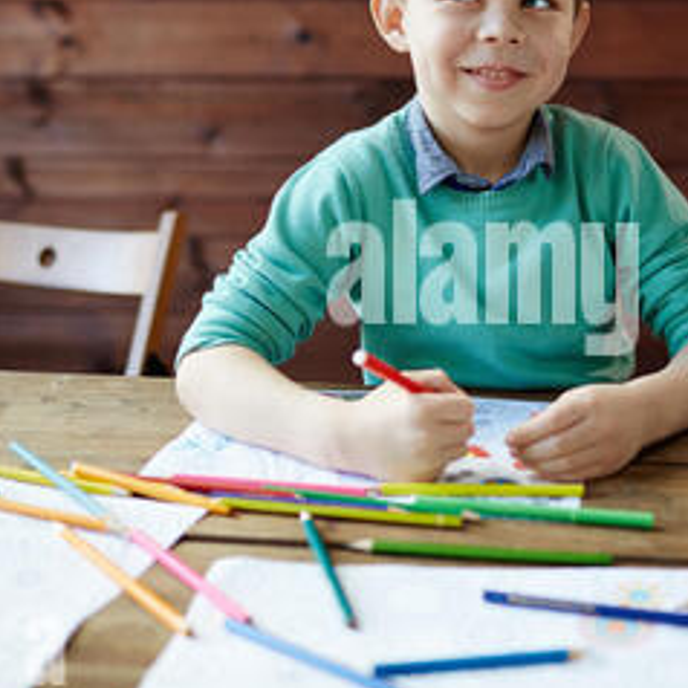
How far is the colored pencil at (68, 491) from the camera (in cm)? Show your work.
Edges: (10, 443), (124, 531)
True span parallel to the image plane: about 9.9 cm
Span in pixels = sqrt((124 - 10)^2 + (531 - 443)^2) = 144 px
Focal length: about 990 px
Depth = focal length * true span / span in pixels = 990 * 9.9 / 144 = 68.1 cm
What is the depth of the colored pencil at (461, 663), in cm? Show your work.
Edges: (371, 671), (578, 654)
True span parallel to the image plane: about 10.2 cm
Span in pixels = sqrt((578 - 371)^2 + (671 - 654)^2) = 208 px
Depth = focal length * true span / span in pixels = 990 * 10.2 / 208 = 48.5 cm
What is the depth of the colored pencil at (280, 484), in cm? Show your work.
Edges: (159, 479), (373, 489)
True span parallel to the image plane: about 14.8 cm
Span in pixels = sqrt((373 - 159)^2 + (489 - 479)^2) = 214 px
Depth = focal length * true span / span in pixels = 990 * 14.8 / 214 = 68.5 cm
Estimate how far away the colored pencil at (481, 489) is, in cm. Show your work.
Edges: (378, 489), (585, 489)
True span parallel to the image plane: about 14.4 cm
Span in pixels = 585 - 378 = 207 px
Depth = focal length * true span / span in pixels = 990 * 14.4 / 207 = 68.9 cm
